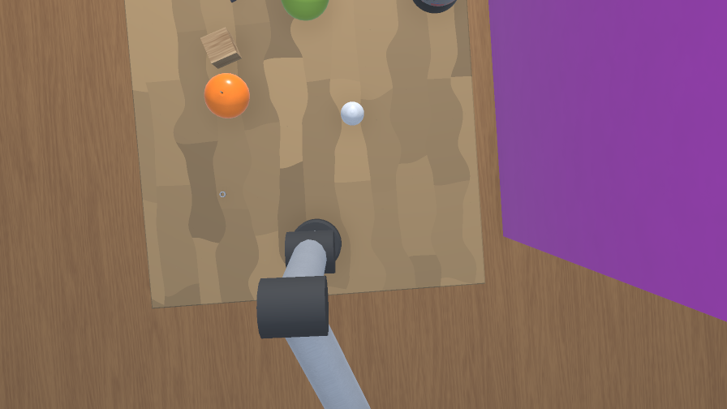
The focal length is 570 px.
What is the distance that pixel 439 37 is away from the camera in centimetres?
98.4

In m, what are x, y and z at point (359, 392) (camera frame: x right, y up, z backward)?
(-0.005, -0.227, -0.686)

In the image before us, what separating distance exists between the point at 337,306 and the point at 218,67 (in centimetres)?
99.8

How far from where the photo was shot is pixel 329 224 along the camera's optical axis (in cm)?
96.3

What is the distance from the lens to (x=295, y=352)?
2.079 feet

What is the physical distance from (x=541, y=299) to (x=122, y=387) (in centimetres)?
135.2

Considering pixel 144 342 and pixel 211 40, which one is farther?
pixel 144 342

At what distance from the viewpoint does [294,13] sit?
928 mm

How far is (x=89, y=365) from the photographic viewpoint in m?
1.788

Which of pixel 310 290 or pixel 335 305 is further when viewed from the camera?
pixel 335 305

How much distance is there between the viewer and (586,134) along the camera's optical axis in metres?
1.091

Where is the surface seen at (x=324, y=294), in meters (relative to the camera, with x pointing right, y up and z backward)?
(-0.041, -0.096, -0.601)

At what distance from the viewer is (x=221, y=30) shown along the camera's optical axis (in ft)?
3.066

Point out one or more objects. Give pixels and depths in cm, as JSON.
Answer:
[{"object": "block", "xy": [221, 48], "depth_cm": 93.6}, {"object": "ball", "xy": [352, 113], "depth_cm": 94.8}]

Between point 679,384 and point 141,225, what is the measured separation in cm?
177.4

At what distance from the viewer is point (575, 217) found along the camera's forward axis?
3.857 ft

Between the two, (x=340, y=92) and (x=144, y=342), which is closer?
(x=340, y=92)

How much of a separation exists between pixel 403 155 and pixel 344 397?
18.12 inches
